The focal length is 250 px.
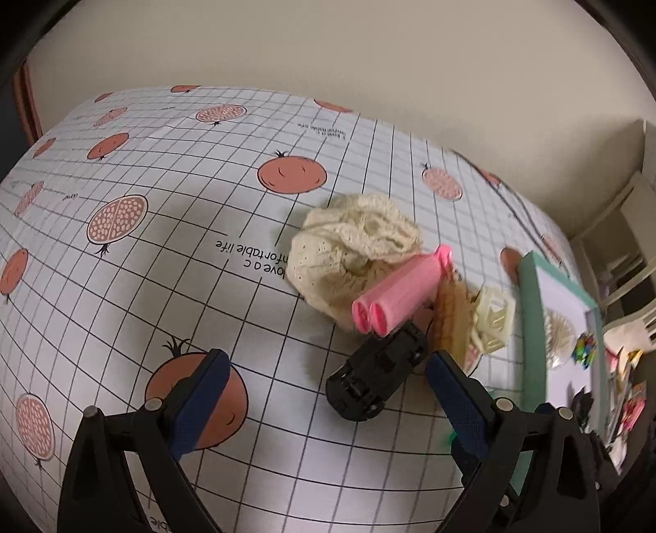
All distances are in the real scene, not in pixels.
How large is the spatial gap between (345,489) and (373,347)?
96 mm

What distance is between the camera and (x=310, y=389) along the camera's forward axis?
14.7 cm

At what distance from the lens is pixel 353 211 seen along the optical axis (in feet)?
0.540

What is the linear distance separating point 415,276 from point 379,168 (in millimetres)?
179

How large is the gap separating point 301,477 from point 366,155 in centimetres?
32.6

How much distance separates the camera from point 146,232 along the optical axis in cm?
17.1

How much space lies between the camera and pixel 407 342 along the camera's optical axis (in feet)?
0.485

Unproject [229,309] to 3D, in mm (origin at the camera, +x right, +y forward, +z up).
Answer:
(-65, 160, -19)

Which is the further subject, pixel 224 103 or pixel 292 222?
pixel 224 103

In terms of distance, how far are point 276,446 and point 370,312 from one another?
9.8cm

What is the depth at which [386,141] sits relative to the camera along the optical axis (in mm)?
312

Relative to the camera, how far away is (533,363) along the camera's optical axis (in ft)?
0.575

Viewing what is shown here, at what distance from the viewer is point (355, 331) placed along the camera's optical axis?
0.564 feet

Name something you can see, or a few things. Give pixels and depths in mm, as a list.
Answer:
- cream knitted cloth [349,249]: 167 mm
- black toy car [377,375]: 136 mm
- grid-printed tablecloth [172,262]: 165 mm
- pink hair roller [400,292]: 134 mm

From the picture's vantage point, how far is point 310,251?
6.52 inches

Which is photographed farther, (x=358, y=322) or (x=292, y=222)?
(x=292, y=222)

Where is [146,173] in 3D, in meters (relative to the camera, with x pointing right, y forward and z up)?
(-0.193, 0.200, 0.117)

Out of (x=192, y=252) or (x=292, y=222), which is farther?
(x=292, y=222)
